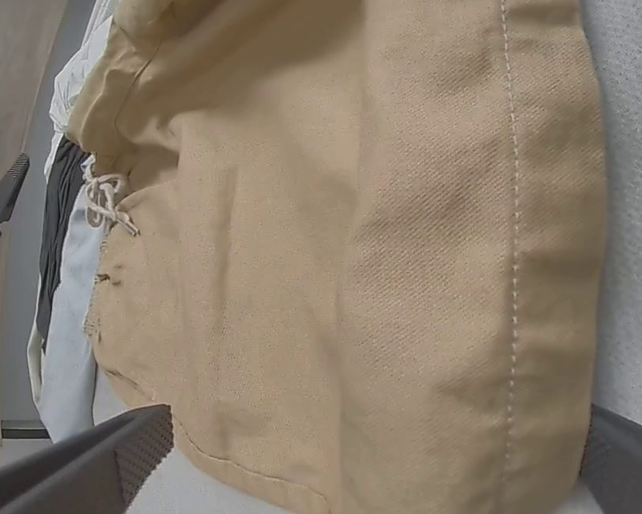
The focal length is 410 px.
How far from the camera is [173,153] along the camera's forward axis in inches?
10.11

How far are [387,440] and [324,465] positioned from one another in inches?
2.67

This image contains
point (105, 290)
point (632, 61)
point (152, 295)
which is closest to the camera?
point (632, 61)

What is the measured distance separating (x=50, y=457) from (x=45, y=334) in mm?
585

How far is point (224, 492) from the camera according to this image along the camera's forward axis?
193 mm

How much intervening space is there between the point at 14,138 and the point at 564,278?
3.869 feet

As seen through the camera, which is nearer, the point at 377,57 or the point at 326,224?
the point at 377,57

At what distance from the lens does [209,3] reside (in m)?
0.173

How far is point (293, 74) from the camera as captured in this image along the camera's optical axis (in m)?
0.164

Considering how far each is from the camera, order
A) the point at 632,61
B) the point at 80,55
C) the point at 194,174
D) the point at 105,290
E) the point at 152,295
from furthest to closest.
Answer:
the point at 80,55 → the point at 105,290 → the point at 152,295 → the point at 194,174 → the point at 632,61

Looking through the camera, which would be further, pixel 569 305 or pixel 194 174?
pixel 194 174

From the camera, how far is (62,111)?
1.850 ft

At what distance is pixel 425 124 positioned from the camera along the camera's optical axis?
0.252 feet

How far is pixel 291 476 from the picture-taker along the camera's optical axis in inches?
5.95

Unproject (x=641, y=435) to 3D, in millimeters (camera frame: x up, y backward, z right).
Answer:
(-35, -61, 58)

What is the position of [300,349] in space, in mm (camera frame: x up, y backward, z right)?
(-35, -153, -8)

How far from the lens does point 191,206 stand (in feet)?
0.714

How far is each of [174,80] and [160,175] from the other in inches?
3.38

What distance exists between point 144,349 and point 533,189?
11.15 inches

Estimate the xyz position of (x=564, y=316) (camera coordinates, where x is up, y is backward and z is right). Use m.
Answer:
(-0.012, -0.069, 0.045)

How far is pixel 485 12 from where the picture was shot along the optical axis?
0.073 m

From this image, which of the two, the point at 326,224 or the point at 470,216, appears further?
the point at 326,224

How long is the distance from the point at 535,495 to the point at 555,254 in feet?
0.162
